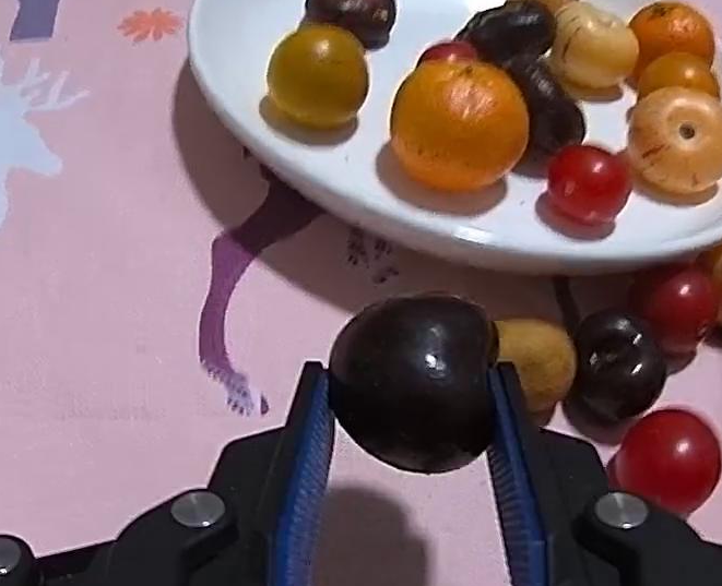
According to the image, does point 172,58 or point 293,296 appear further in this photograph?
point 172,58

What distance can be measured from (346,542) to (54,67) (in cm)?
24.0

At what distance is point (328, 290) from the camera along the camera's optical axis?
21.2cm

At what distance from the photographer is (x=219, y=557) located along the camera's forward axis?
0.079 metres

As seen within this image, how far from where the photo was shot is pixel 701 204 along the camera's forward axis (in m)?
0.239

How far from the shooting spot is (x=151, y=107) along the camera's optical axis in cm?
25.9

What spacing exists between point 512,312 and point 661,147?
90 mm

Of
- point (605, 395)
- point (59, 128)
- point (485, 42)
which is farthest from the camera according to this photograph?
point (485, 42)

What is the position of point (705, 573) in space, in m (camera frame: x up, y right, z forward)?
(-0.034, 0.039, 0.066)

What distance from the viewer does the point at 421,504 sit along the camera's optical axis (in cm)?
16.9

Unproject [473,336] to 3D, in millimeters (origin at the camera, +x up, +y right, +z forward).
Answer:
(-8, 19, 116)

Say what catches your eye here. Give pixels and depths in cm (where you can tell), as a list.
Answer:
- white oval plate [243, 69]
- dark purple plum [414, 382]: 10.8 cm

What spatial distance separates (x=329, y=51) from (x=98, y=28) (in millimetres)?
145

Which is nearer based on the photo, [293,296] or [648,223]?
[293,296]

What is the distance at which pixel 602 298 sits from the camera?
0.719 feet

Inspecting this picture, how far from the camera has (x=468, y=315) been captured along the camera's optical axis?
119 mm

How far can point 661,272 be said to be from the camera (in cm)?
19.6

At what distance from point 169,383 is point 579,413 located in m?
0.118
